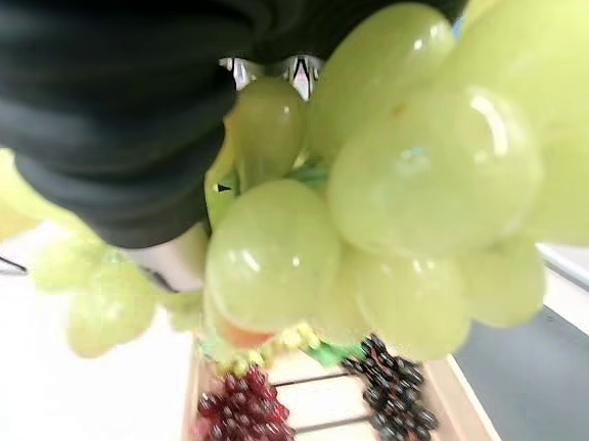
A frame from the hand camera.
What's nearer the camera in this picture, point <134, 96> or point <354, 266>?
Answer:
Looks like point <134, 96>.
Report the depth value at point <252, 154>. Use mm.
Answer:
Looks like 90 mm.
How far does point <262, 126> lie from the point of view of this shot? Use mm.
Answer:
Close to 86 mm.
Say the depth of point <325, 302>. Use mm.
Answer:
It's 81 mm away.
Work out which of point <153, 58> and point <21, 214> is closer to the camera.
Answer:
The closer one is point <153, 58>.
